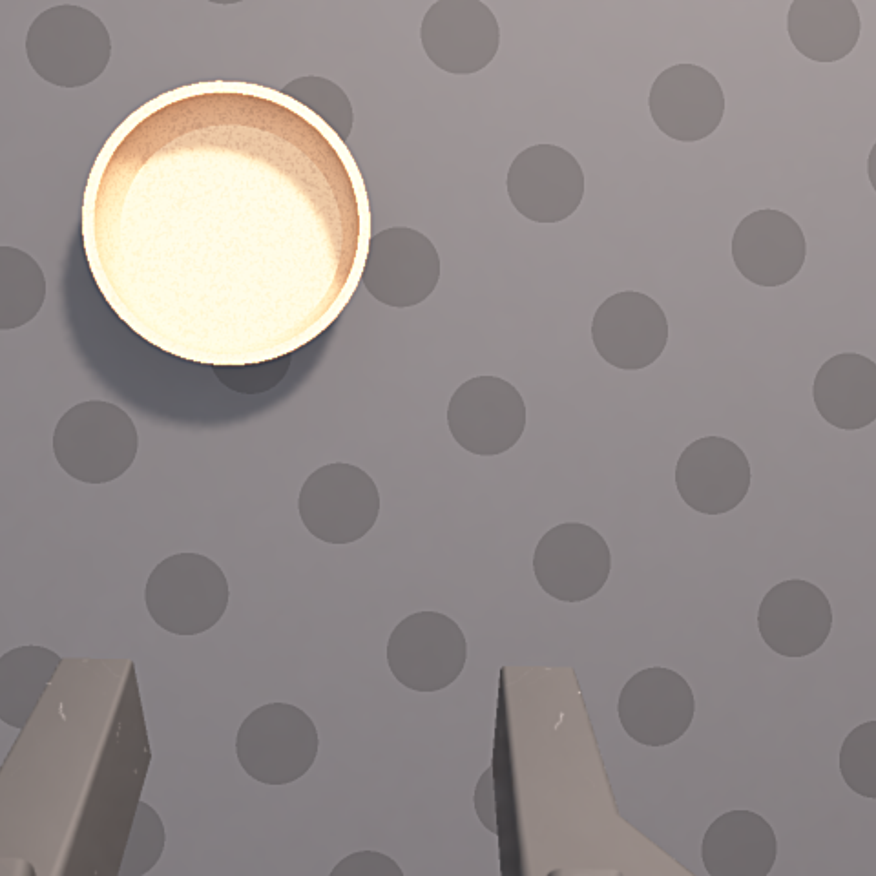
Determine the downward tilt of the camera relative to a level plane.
~82 deg
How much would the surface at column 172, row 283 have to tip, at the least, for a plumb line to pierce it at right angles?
~0 deg
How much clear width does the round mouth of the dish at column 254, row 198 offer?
~6 cm
